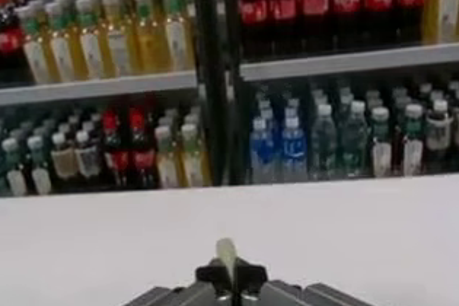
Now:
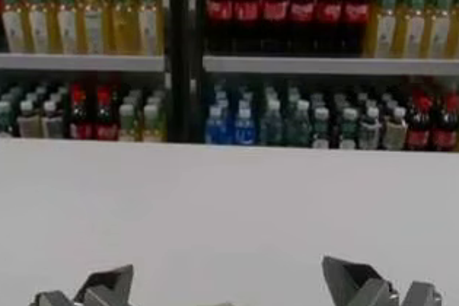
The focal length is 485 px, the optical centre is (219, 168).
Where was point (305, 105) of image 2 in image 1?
[360, 106]
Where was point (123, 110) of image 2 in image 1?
[158, 132]
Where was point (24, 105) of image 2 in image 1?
[56, 138]
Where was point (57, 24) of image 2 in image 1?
[80, 48]
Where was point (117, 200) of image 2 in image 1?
[129, 281]
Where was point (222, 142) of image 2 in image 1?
[268, 161]
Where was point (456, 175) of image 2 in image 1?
out of view
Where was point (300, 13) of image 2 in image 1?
[345, 3]
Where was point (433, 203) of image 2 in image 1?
out of view
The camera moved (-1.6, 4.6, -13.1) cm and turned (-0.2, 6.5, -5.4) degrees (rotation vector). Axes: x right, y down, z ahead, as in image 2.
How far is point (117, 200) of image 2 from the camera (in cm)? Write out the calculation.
In image 1: (129, 281)
Lens distortion: small
With the camera's turn undone = (129, 281) rotated by (0.2, -6.5, 5.4) degrees = (60, 271)
Disparity in y = 271 − 200 = 71 px
Pixels from centre = 271 − 168 = 103 px
Depth = (focal length × move down − pixels from centre × move ahead) / disparity = (485 × 4.6 − 103 × (-13.1)) / 71 = (2231 − (-1349.3)) / 71 = 3580.3 / 71 = 50.4 cm
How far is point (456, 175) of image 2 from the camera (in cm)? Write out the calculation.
In image 1: out of view, so can't triangulate
Depth by eye ≈ 56.9 cm
